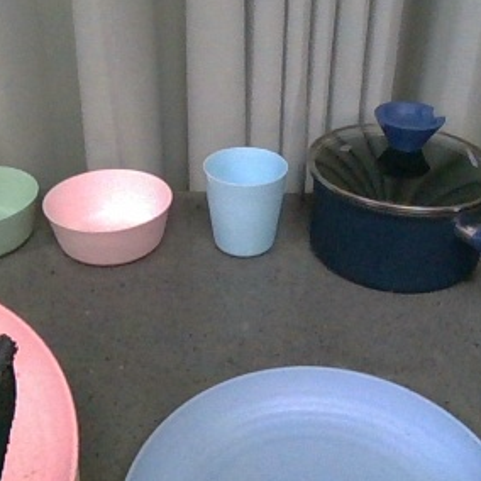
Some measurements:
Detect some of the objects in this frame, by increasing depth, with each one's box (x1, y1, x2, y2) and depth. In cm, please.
- light blue cup: [203, 147, 288, 257], 59.9 cm
- pink bowl: [42, 169, 173, 266], 65.5 cm

